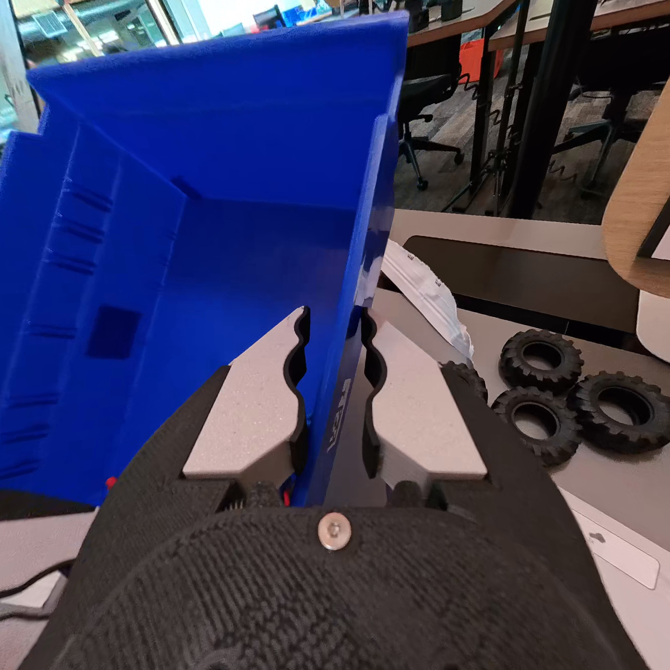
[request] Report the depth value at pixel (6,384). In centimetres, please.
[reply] I'd estimate 17.1 centimetres.
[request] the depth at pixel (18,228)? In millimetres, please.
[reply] 163 millimetres.
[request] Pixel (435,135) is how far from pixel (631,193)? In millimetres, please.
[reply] It's about 2762 millimetres.
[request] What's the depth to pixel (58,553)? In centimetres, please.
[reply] Pixel (58,553) sits about 12.7 centimetres away.
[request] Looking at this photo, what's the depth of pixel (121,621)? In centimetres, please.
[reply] Somewhere near 4.0 centimetres.
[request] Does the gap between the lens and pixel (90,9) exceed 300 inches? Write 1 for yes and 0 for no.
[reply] 0
